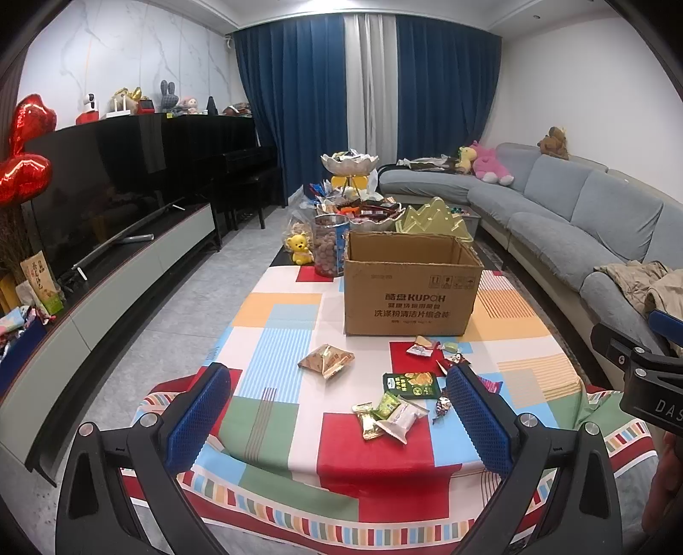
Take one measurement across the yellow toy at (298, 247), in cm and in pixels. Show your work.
Real size ≈ 8.3 cm
Opposite edges: (294, 235), (304, 263)
Size in pixels = sqrt((304 - 294)^2 + (263 - 235)^2) = 30 px
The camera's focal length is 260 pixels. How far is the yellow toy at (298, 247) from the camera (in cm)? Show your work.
Depth = focal length * real size / size in pixels = 260 * 8.3 / 30 = 71.9 cm
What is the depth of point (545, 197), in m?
1.507
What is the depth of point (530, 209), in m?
1.309
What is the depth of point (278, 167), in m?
2.595
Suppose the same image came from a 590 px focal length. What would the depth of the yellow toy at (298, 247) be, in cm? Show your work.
Depth = focal length * real size / size in pixels = 590 * 8.3 / 30 = 163.2 cm
